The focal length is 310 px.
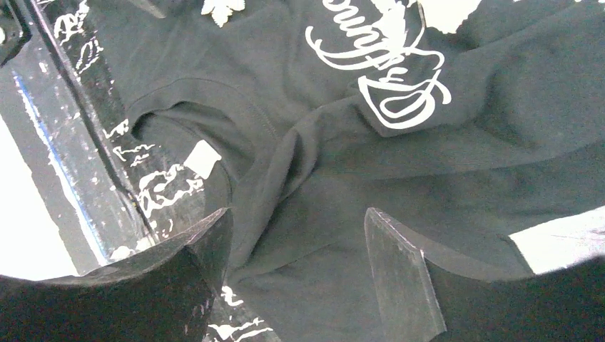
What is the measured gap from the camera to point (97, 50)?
1.084 feet

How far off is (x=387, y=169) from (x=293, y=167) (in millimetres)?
72

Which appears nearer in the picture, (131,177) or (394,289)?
(394,289)

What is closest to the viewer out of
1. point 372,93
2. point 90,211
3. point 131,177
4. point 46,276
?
point 372,93

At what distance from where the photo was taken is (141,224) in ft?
1.126

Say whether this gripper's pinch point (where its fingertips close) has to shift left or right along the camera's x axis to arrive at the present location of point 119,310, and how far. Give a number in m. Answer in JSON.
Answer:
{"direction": "left", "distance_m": 0.032}

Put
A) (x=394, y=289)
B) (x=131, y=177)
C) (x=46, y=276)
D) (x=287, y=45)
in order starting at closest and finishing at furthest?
(x=394, y=289), (x=287, y=45), (x=131, y=177), (x=46, y=276)

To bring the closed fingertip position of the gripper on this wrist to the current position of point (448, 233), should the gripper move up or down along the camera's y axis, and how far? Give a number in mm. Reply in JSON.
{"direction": "down", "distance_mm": 25}

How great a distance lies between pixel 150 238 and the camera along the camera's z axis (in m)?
0.341

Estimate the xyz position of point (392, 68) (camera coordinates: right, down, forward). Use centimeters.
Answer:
(6.4, -7.6, 22.0)

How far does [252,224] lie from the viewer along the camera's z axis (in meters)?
0.242

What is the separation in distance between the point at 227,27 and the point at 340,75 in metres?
0.111

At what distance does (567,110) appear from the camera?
0.160 m

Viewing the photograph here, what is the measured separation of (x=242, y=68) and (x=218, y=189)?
0.365ft

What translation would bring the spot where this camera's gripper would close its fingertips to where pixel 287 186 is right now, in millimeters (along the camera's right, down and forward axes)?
(-10, -9, 103)

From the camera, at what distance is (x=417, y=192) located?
0.229 m

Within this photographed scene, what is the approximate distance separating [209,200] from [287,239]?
8.5 cm

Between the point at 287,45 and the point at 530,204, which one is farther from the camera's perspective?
the point at 287,45

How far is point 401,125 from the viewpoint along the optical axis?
0.211 metres

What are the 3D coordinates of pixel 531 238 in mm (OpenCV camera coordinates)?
(159, 45, 212)

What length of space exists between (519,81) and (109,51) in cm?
36.8

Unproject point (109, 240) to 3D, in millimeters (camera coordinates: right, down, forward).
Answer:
(-229, 78, 362)

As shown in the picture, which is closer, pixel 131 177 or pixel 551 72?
pixel 551 72

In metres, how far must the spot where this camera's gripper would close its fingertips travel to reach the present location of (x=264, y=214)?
0.095

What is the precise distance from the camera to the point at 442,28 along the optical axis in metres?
0.195

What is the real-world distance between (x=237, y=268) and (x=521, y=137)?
9.56 inches

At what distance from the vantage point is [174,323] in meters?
0.079
